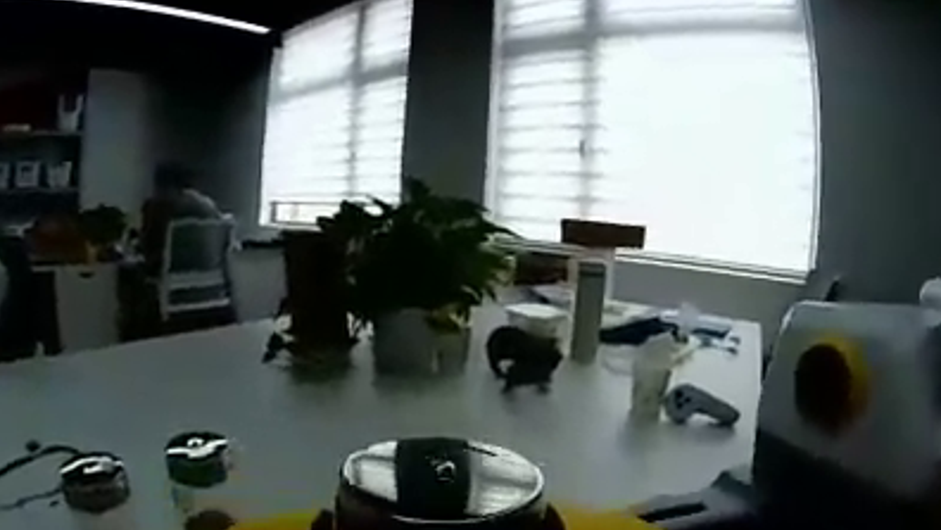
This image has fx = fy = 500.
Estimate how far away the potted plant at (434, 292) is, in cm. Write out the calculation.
Physical size ~ 34.0 cm
Edges: (402, 199), (460, 368)
Size in pixels = sqrt((460 - 402)**2 + (368 - 199)**2) = 179 px
Distance = focal length * physical size / size in pixels = 500 * 34.0 / 179 = 95.0 cm
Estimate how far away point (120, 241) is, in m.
2.69
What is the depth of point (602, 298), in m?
1.07
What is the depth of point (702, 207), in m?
2.04
